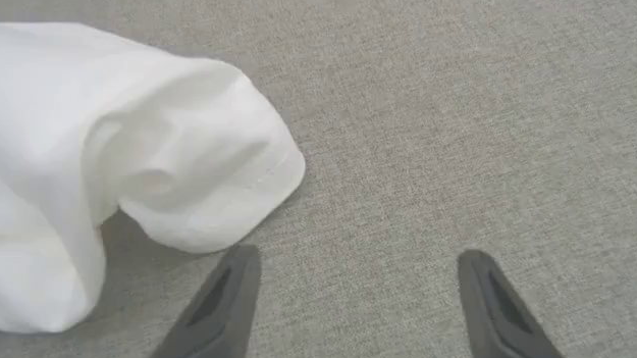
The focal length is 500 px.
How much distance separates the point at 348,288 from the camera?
15.9 cm

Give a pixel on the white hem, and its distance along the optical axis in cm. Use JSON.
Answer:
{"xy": [197, 154], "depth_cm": 15.2}

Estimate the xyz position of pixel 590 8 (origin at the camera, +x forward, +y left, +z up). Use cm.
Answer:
(23.3, -12.7, 7.9)

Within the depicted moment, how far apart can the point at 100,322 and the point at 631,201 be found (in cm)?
18.3

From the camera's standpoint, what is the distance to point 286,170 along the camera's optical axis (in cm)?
17.7

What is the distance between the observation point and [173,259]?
0.174 m

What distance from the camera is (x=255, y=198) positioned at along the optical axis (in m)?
0.172

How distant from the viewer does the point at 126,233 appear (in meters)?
0.182

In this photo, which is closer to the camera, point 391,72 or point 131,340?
point 131,340

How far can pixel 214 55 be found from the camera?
237 millimetres

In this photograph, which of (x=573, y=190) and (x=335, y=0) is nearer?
(x=573, y=190)

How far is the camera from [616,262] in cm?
15.6

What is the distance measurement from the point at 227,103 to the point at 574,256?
122mm

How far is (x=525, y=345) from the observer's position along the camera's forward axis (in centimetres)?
7.8

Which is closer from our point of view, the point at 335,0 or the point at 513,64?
the point at 513,64

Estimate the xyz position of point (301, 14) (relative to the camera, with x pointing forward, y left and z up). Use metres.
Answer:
(0.250, 0.008, 0.079)

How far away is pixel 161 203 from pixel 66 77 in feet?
0.140

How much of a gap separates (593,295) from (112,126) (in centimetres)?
14.9
